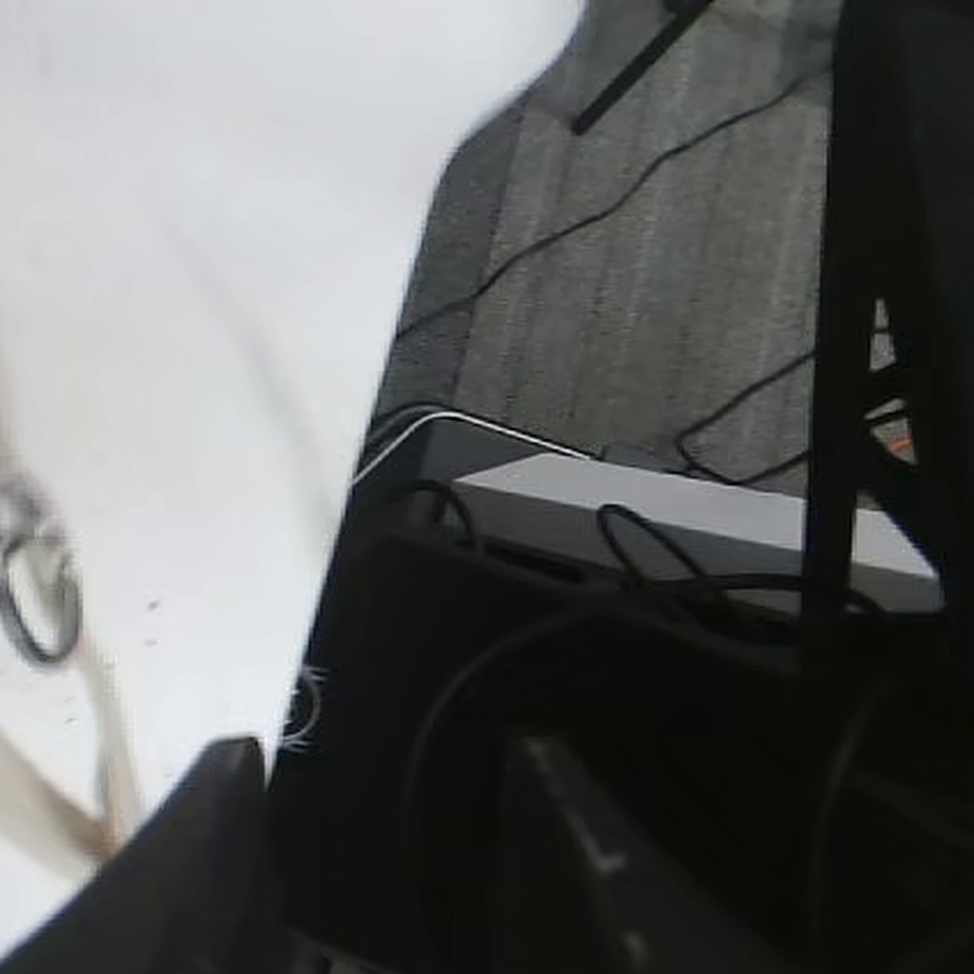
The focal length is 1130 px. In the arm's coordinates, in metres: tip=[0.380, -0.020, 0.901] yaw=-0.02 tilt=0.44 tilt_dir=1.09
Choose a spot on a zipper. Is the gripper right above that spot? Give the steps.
Zipper: pixel (26, 579)
Going straight down, the gripper lands at: (250, 682)
Gap right in the image ≈ -0.048 m
Gap up in the image ≈ 0.024 m
Image right, in the arm's axes = (cos(yaw), sin(yaw)) = (cos(-0.02), sin(-0.02)) = (1.000, -0.020)
Image up, in the arm's axes = (-sin(yaw), cos(yaw)) = (0.020, 1.000)
Move = gap right × image right + gap up × image up = -0.048 × (1.000, -0.020) + 0.024 × (0.020, 1.000) = (-0.048, 0.025) m
Target = tip + move = (0.380, -0.020) + (-0.048, 0.025) = (0.332, 0.005) m
Length of the move = √((-0.048)² + 0.025²) = 0.054 m
Lined up (within 0.02 m)? 0.054 ≥ 0.02, so no
